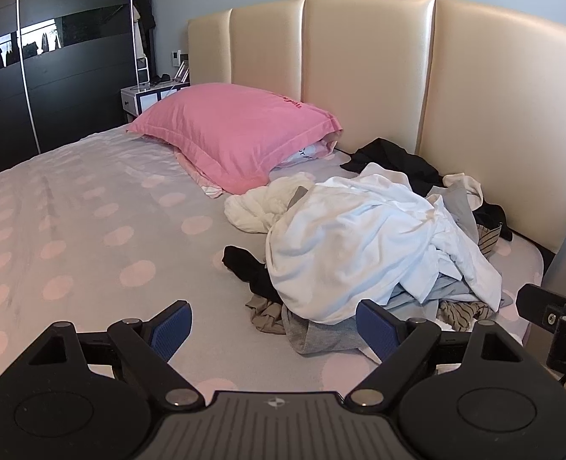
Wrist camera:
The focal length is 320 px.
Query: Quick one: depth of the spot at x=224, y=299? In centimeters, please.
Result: 49.3 cm.
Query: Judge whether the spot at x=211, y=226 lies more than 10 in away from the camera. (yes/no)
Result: Yes.
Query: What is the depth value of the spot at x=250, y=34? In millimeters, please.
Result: 1084 mm.
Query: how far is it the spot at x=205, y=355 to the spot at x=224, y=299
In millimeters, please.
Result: 110 mm.
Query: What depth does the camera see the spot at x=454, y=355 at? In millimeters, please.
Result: 86 mm.
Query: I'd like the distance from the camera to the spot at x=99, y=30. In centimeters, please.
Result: 166.2 cm.
